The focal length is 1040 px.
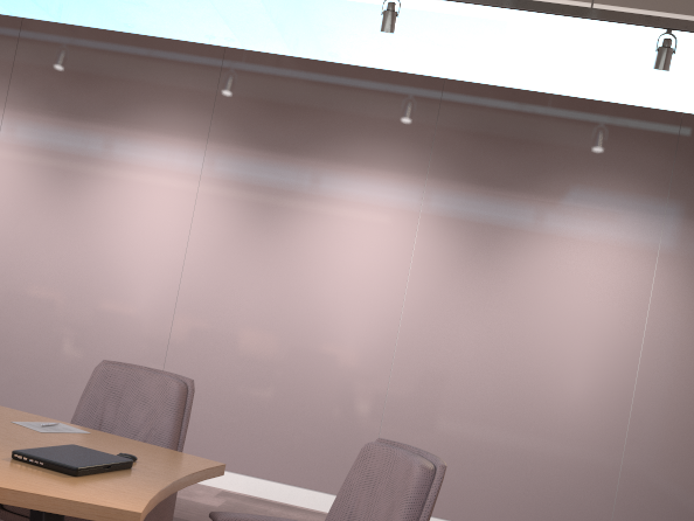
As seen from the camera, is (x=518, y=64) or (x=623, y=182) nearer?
(x=623, y=182)

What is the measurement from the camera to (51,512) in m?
2.55

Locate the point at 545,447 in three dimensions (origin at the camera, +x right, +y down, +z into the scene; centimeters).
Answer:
(129, 122, 688)

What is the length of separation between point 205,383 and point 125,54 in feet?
7.97

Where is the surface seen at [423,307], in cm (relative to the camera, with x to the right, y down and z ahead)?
(51, 32, 703)

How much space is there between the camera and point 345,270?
7.09 m

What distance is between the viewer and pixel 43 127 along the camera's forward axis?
7.38m

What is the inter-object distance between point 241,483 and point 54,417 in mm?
1419

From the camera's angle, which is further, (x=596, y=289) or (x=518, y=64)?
(x=518, y=64)

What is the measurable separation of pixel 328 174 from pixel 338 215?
0.29 metres

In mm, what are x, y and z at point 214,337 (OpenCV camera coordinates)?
(-922, 532, 7151)

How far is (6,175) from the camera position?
7.39 m

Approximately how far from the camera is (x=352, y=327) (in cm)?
706

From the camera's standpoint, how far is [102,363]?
442 cm

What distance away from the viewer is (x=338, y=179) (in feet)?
23.4

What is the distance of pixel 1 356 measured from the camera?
730 cm

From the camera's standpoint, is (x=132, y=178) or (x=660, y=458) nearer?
(x=660, y=458)

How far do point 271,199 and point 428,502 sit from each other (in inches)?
170

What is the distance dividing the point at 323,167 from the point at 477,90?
1.16 meters

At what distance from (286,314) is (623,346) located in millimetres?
2220

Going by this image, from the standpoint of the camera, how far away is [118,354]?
7.21 m
